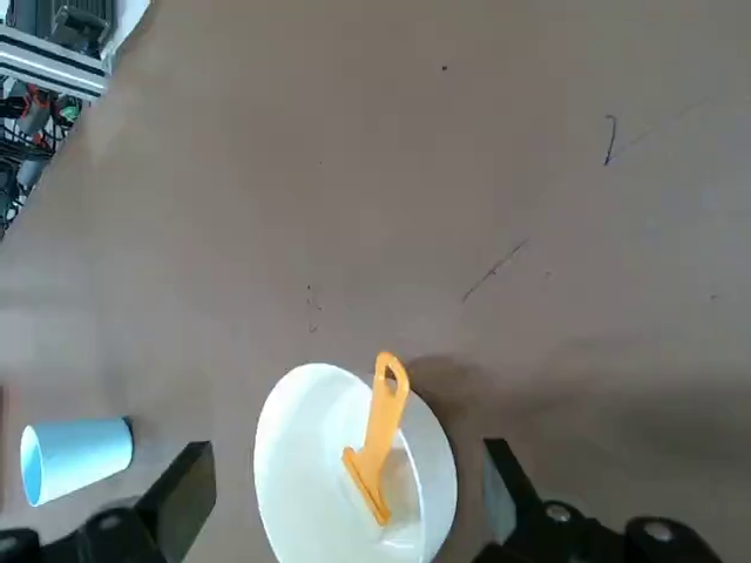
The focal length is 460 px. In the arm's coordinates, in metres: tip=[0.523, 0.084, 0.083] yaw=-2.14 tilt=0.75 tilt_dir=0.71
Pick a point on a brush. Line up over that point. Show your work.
Brush: at (378, 434)
Going straight down, the gripper lands at: (477, 406)
Offset right in the image ≈ -0.024 m
Offset up in the image ≈ -0.008 m
Image right, in the arm's axes = (cos(yaw), sin(yaw)) = (cos(-2.14), sin(-2.14)) = (-0.539, -0.842)
Image up, in the arm's axes = (-sin(yaw), cos(yaw)) = (0.842, -0.539)
Move = offset right * image right + offset up * image up = -0.024 * (-0.539, -0.842) + (-0.008) * (0.842, -0.539) = (0.006, 0.025) m
New position = tip + move = (0.523, 0.084) + (0.006, 0.025) = (0.529, 0.109) m
Length of the move = sqrt(0.006^2 + 0.025^2) = 0.026 m
Already lined up (within 0.02 m)? 0.026 >= 0.02, so no
